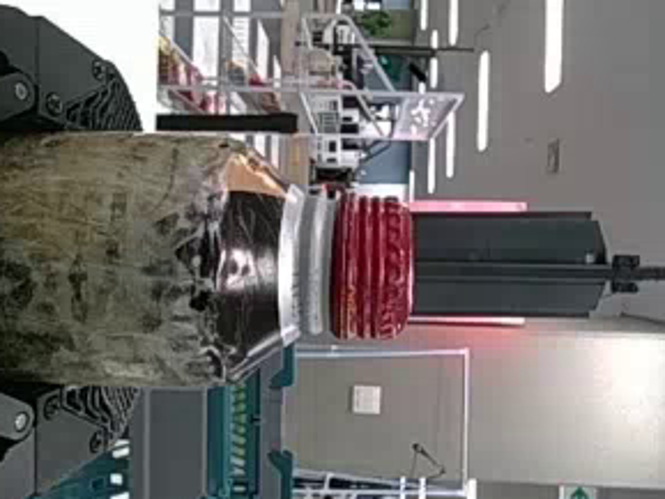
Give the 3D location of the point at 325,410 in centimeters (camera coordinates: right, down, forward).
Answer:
(-3.3, 74.7, 229.9)

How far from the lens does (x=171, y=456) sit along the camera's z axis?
292mm

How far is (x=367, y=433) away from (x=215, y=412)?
2.138 metres

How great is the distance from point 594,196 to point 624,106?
59.0cm

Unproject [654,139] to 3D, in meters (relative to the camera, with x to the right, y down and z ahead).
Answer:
(1.804, -0.619, 2.796)

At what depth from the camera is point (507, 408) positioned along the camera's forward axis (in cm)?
224.0

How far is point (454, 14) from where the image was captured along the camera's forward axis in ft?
20.708

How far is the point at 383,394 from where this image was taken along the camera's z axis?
7.481ft

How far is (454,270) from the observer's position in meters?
1.500

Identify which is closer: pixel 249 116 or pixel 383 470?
pixel 249 116

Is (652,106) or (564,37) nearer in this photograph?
(652,106)

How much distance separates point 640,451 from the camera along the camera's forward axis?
219.6 cm

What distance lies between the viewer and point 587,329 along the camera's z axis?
90.82 inches

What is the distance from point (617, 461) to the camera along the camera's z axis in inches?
86.74

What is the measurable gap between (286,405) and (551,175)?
291.8cm

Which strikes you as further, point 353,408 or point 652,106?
point 652,106

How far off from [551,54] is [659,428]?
122.21 inches
